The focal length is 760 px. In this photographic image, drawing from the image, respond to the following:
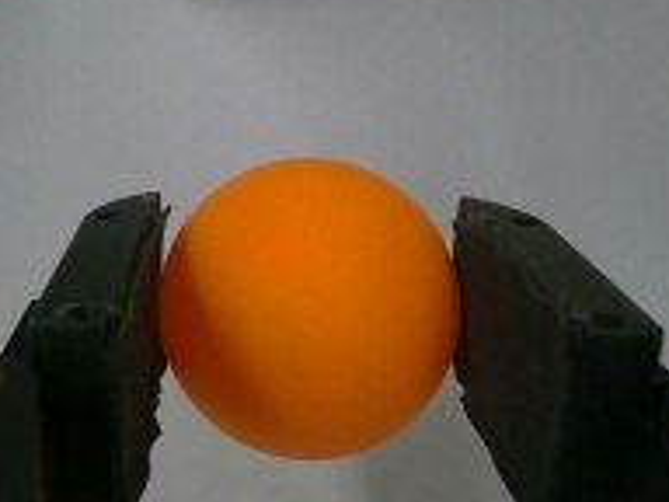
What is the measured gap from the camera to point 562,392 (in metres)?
0.07

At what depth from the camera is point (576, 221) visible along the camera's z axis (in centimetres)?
17.9

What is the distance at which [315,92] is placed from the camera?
0.625 feet

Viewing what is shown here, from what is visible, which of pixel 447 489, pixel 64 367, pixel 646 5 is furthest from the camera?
pixel 646 5

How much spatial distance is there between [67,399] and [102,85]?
5.59 inches

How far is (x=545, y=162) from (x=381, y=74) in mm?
45

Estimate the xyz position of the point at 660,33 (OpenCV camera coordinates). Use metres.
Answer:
(0.079, -0.054, 0.194)

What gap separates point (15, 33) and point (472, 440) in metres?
0.16

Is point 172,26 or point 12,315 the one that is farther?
point 172,26

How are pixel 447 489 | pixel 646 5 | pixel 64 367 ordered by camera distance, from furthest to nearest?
1. pixel 646 5
2. pixel 447 489
3. pixel 64 367

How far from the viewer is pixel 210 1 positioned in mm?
200

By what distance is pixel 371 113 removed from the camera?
18.9 cm

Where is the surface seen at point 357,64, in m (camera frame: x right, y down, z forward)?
(0.005, -0.048, 0.193)

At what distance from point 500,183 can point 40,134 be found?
11.5 centimetres

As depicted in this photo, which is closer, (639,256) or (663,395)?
(663,395)

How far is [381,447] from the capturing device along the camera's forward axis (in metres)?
0.16

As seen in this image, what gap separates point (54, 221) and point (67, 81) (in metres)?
0.04

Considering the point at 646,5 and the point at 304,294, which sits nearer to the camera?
the point at 304,294

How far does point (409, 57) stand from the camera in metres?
0.19

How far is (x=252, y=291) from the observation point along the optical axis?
7.2cm

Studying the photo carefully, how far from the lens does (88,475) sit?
0.07m

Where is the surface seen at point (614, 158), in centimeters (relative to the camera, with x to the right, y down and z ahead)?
(6.4, -2.2, 18.4)
